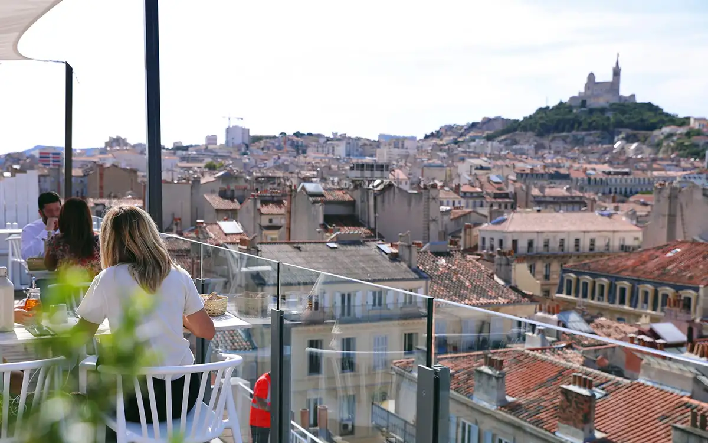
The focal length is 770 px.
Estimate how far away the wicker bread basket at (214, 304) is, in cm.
342.8
